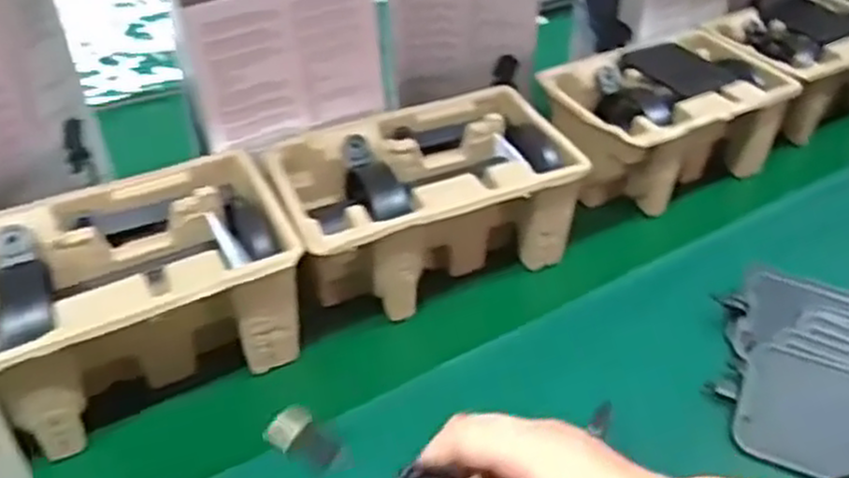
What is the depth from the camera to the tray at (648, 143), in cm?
73.4
